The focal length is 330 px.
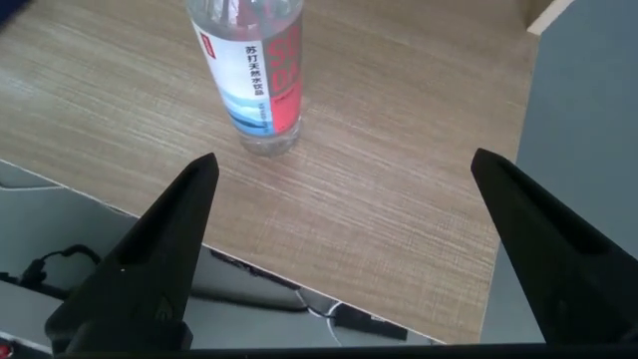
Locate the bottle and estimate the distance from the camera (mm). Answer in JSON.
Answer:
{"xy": [253, 73], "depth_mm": 176}

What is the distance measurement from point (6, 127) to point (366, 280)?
34.1 centimetres

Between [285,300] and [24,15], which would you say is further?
[285,300]

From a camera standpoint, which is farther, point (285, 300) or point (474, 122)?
point (285, 300)

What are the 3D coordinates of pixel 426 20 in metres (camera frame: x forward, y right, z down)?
(0.347, 0.119, -0.172)

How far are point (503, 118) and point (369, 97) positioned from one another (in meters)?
0.137

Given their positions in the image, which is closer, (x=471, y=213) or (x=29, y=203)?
(x=471, y=213)

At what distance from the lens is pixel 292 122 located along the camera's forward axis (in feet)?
0.827

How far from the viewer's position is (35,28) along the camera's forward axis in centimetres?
31.1

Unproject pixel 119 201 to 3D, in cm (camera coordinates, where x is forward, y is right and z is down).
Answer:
(27.2, -16.7, 2.0)

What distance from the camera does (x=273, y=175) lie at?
0.289 meters

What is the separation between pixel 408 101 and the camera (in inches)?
12.54

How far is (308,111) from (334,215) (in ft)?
0.338

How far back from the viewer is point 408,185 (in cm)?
29.4

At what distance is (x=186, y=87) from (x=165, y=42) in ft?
0.183

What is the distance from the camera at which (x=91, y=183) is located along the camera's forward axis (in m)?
0.275

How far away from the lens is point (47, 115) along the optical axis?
289 mm

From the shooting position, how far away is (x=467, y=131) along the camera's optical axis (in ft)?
1.028
